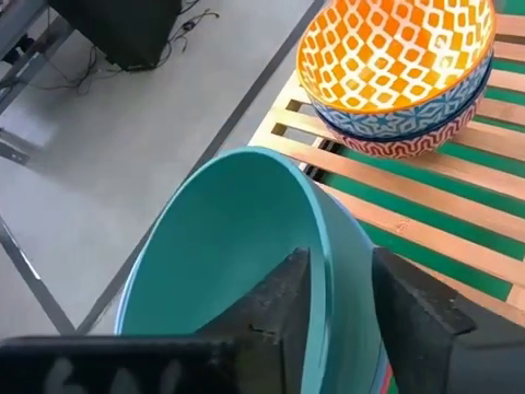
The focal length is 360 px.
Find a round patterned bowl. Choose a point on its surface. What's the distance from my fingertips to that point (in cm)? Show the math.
Where the fingertips would meet: pixel (342, 262), depth ≈ 11.0 cm
Round patterned bowl: pixel (395, 55), depth ≈ 26.0 cm
Forward = object depth - fingertip depth = 26.0 - 11.0 = 15.0 cm
Right of the fingertips ≈ 5.3 cm
Down from the fingertips ≈ -12.6 cm
Straight-line distance = √(forward² + right² + down²) = √(15.0² + 5.3² + (-12.6)²) = 20.3 cm
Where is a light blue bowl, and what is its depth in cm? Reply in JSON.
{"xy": [417, 119], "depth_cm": 19.6}
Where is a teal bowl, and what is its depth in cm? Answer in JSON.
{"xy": [248, 211], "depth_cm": 18.7}
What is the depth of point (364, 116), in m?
0.194
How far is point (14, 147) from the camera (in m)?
2.220
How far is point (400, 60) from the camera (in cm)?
25.9
